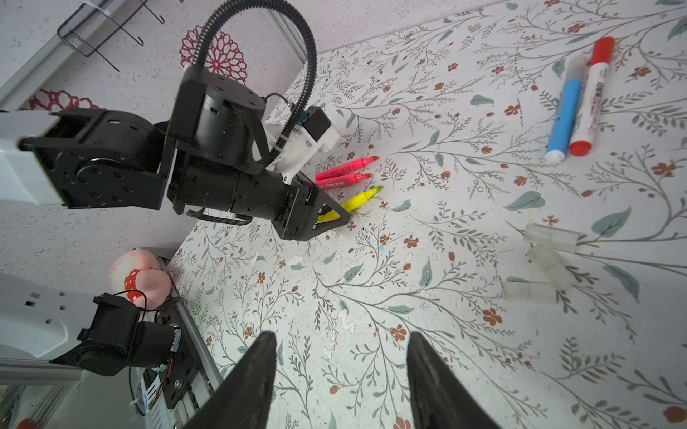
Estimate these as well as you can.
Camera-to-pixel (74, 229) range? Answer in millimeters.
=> 535 mm.
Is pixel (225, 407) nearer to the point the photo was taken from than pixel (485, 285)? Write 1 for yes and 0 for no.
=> 1
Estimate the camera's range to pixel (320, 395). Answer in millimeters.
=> 263 mm.
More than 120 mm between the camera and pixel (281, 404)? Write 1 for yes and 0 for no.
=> 1
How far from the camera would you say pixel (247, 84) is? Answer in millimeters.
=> 724 mm.
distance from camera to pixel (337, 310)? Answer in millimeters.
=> 301 mm.
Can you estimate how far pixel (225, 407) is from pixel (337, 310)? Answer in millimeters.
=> 253 mm.
